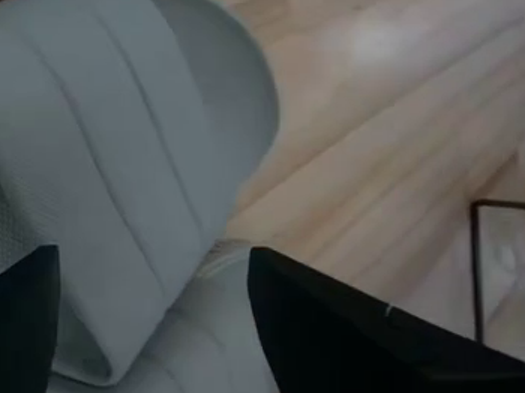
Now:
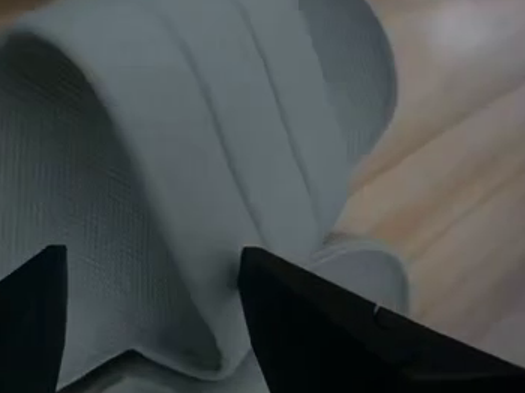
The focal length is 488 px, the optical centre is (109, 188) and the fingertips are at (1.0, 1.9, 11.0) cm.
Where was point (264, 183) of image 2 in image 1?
[149, 201]
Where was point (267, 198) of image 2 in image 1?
[152, 214]
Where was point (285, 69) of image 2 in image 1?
[164, 96]
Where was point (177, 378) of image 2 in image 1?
[76, 386]
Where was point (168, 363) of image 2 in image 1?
[67, 372]
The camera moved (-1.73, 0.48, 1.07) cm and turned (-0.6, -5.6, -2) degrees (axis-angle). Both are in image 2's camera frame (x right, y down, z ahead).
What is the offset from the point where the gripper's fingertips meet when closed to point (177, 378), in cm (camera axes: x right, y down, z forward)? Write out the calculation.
In image 1: (76, 386)
Lens distortion: small
Without the rotation = (76, 386) rotated by (0.6, 5.6, 2) degrees = (117, 379)
Shift in x = 117 − 177 = -60 px
Pixels from centre = 117 − 109 = 8 px
Depth = (focal length × move right − pixels from centre × move ahead) ÷ shift = (488 × (-1.73) − 8 × 1.07) ÷ (-60) = (-844.24 − 8.56) ÷ (-60) = -852.8 ÷ (-60) = 14.2 cm
Right of the camera = (x − centre x) × depth ÷ focal length = (177 − 109) × 14.2 ÷ 488 = 2.0 cm
Down from the camera = (y − centre y) × depth ÷ focal length = (378 − 188) × 14.2 ÷ 488 = 5.5 cm
Offset = (right, down, depth) − fingertips = (2.0, 5.5, 14.2) − (1.0, 1.9, 11.0) = (1.0, 3.6, 3.2) cm
Would closing now pinch that exact spot? no
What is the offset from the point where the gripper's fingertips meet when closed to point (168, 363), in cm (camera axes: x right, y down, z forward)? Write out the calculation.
In image 1: (67, 372)
Lens distortion: small
Without the rotation = (67, 372) rotated by (0.6, 5.6, 2) degrees = (109, 365)
Shift in x = 109 − 168 = -59 px
Pixels from centre = 109 − 109 = 0 px
Depth = (focal length × move right − pixels from centre × move ahead) ÷ shift = (488 × (-1.73) − 0 × 1.07) ÷ (-59) = (-844.24 − 0) ÷ (-59) = -844.24 ÷ (-59) = 14.3 cm
Right of the camera = (x − centre x) × depth ÷ focal length = (168 − 109) × 14.3 ÷ 488 = 1.7 cm
Down from the camera = (y − centre y) × depth ÷ focal length = (363 − 188) × 14.3 ÷ 488 = 5.1 cm
Offset = (right, down, depth) − fingertips = (1.7, 5.1, 14.3) − (1.0, 1.9, 11.0) = (0.7, 3.2, 3.3) cm
Would closing now pinch that exact spot? no
